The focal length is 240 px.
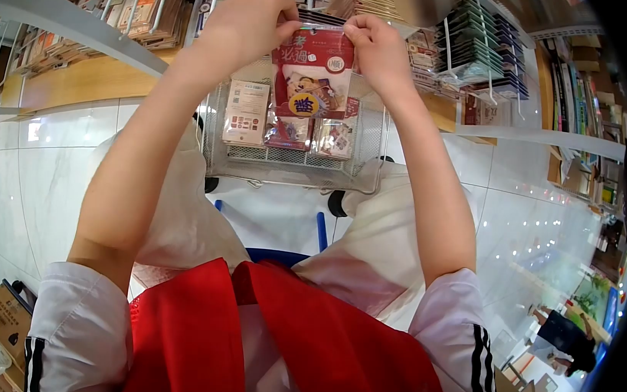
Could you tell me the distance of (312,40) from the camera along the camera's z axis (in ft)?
0.763

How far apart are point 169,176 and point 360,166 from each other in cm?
45.4

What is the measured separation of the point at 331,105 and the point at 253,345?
29.8cm

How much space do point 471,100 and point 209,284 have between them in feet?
2.894

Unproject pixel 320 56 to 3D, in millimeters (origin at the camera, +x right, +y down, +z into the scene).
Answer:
(13, -167, 249)

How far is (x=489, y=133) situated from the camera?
59.9cm

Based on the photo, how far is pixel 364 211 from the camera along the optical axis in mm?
433

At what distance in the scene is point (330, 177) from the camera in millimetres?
607

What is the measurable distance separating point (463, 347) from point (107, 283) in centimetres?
31.8

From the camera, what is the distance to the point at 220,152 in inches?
20.92

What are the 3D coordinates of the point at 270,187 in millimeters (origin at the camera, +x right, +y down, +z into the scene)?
(-132, -27, 717)

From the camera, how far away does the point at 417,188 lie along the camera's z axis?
252 millimetres

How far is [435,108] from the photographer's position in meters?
0.631

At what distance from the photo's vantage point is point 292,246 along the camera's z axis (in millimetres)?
770

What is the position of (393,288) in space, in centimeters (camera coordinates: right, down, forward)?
(12.1, 13.6, 31.9)

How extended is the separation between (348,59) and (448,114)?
1.888 feet

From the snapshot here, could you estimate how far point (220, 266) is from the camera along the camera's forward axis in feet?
0.733

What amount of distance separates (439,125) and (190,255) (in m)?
0.751
